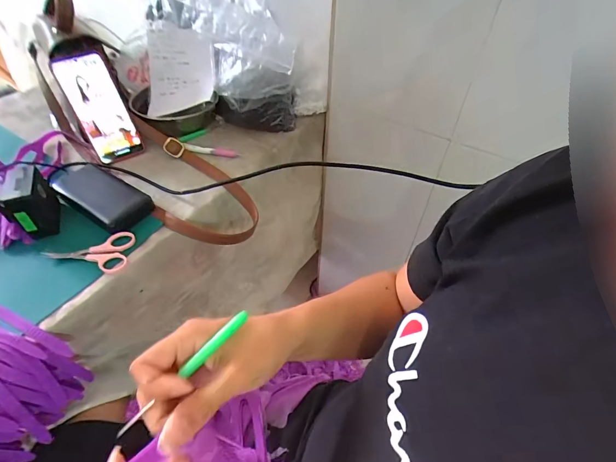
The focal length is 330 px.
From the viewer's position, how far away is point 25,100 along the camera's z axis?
0.718 metres

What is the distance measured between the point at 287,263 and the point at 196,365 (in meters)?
0.576

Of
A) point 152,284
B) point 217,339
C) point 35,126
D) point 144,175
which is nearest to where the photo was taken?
point 217,339

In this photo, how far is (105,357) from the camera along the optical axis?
1.622 feet

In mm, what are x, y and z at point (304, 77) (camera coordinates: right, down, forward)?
(-6, -288, 627)

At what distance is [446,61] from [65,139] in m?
0.663

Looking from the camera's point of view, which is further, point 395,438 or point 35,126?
point 35,126

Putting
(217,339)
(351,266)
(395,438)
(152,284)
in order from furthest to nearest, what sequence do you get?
(351,266) > (152,284) > (217,339) > (395,438)

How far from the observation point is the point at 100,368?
1.589ft

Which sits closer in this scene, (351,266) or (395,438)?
(395,438)

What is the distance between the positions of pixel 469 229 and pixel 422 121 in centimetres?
38.4

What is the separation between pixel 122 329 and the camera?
0.473 meters

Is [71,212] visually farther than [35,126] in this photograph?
No

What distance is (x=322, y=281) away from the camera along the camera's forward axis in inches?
44.44

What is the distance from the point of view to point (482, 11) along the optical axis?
456 mm

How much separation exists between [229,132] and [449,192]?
1.599ft

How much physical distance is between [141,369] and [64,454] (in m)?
0.327

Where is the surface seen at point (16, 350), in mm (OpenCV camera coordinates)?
(-308, 126, 352)

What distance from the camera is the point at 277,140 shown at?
63.7cm

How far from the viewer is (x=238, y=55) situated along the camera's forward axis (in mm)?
558

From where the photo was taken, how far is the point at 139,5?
78.9 centimetres

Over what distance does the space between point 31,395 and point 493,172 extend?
83.3cm

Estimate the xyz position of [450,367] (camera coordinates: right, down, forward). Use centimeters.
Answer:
(9.0, 8.7, 21.2)
